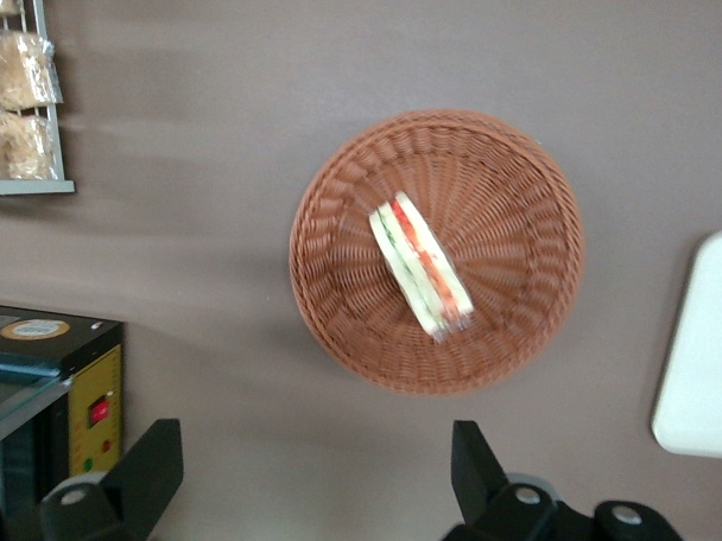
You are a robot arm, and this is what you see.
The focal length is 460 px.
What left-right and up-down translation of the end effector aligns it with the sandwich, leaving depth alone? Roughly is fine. Right by 3 inches, up by 1 inch
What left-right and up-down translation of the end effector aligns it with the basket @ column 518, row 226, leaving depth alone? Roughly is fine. Right by 7 inches, up by 2 inches
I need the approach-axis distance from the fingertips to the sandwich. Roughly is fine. 11 inches
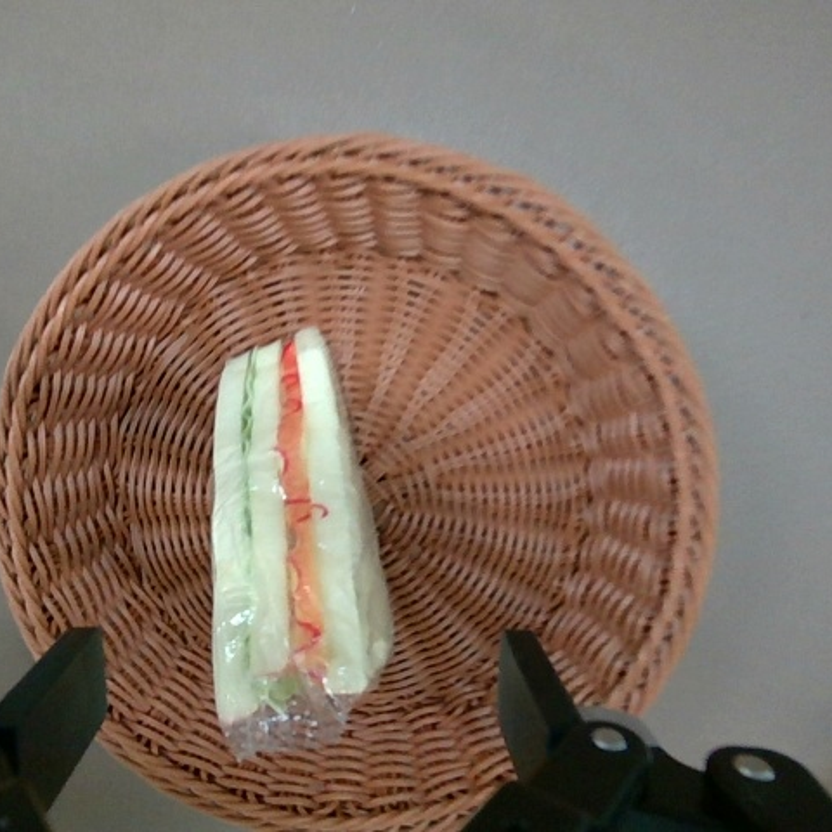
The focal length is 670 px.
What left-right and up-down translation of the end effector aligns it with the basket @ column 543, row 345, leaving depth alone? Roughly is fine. Right by 4 inches, up by 3 inches
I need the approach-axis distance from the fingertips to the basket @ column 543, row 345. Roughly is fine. 6 inches
